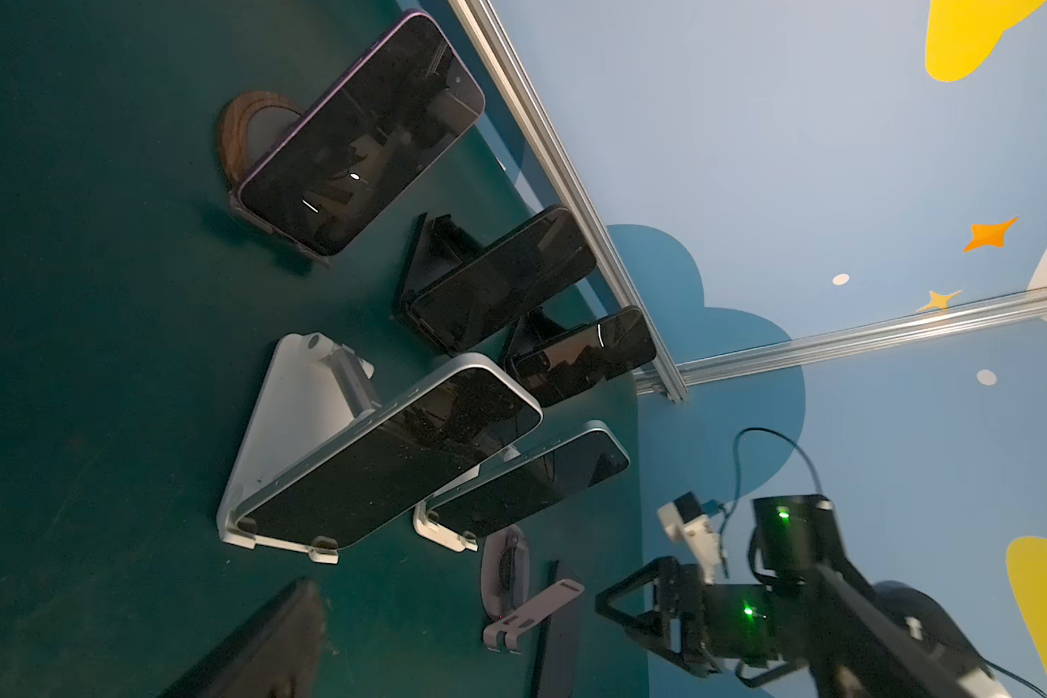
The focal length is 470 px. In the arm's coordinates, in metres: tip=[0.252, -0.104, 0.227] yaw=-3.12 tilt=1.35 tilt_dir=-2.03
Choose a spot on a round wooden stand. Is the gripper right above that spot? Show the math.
Round wooden stand: at (244, 131)
Going straight down, the gripper lands at: (39, 599)
Offset right in the image ≈ -0.014 m, ignoring height (the point only appears right of the landing spot because of the viewpoint)
Offset up in the image ≈ 0.221 m
Image right, in the arm's axes = (cos(yaw), sin(yaw)) = (cos(-3.12), sin(-3.12)) = (-1.000, -0.022)
Image up, in the arm's axes = (-sin(yaw), cos(yaw)) = (0.022, -1.000)
Move = offset right × image right + offset up × image up = -0.014 × (-1.000, -0.022) + 0.221 × (0.022, -1.000) = (0.019, -0.221) m
Target = tip + move = (0.252, -0.104) + (0.019, -0.221) = (0.271, -0.325) m
Distance to move = √(0.019² + (-0.221)²) = 0.222 m
Lined up (within 0.02 m)? 0.222 ≥ 0.02, so no
